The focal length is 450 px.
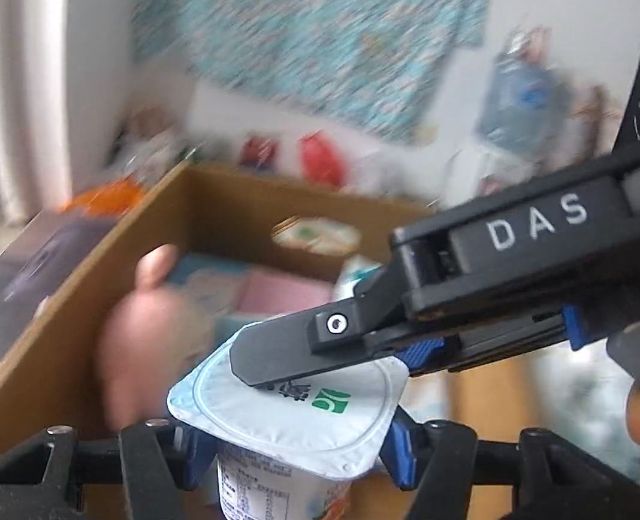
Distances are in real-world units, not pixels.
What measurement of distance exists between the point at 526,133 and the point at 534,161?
13.1 cm

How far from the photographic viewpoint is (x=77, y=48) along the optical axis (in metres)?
1.191

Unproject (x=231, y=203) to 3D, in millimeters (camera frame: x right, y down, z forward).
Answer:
(-87, -56, 439)

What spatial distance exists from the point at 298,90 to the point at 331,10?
361 mm

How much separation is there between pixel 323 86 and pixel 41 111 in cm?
106.8

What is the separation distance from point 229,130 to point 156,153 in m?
0.356

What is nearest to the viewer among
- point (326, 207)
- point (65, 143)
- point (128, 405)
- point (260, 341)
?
point (260, 341)

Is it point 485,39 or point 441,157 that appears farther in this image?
point 441,157

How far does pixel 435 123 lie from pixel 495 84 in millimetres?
319

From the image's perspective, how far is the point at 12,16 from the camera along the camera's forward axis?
3.334 feet

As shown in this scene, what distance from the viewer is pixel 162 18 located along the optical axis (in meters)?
1.551

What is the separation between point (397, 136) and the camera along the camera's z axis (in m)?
1.846

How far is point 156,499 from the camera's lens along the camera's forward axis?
0.211 ft

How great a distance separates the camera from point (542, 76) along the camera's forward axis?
1485 millimetres

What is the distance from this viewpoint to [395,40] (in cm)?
164.0

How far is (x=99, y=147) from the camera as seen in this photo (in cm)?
149.2

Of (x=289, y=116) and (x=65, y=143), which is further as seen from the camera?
(x=289, y=116)

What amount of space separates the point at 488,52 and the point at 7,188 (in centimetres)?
186.2

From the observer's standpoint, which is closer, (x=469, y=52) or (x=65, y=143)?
(x=65, y=143)

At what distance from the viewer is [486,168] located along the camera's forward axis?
1.676 m

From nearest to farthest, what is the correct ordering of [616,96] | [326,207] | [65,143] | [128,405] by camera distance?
[128,405] < [326,207] < [65,143] < [616,96]

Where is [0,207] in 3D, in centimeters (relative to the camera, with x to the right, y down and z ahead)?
(-107.3, -20.4, 125.2)

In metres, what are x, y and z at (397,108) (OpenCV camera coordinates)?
(0.320, -0.630, 1.784)
